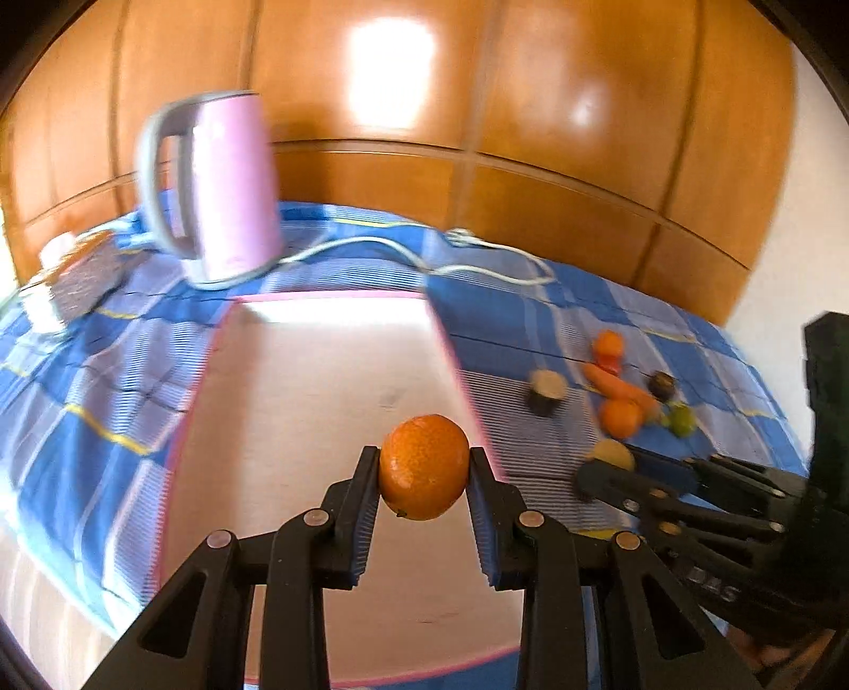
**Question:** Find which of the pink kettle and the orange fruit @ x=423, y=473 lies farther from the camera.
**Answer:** The pink kettle

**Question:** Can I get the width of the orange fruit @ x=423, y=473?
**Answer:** 0.030 metres

